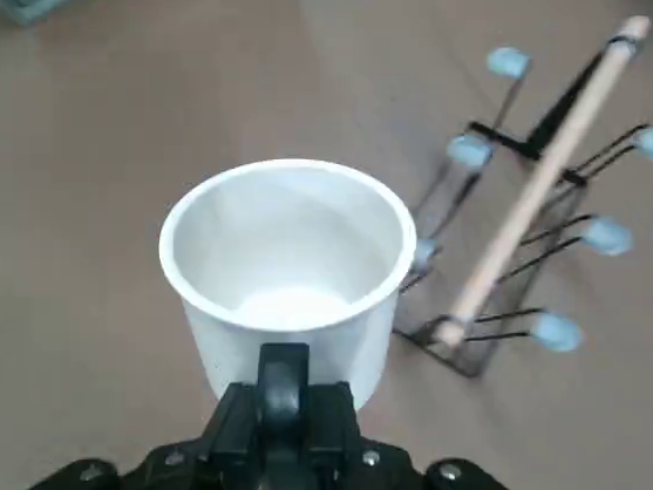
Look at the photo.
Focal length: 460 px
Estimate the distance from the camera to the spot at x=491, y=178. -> roughly 467 mm
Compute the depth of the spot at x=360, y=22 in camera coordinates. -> roughly 522 mm
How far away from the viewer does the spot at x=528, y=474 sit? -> roughly 396 mm
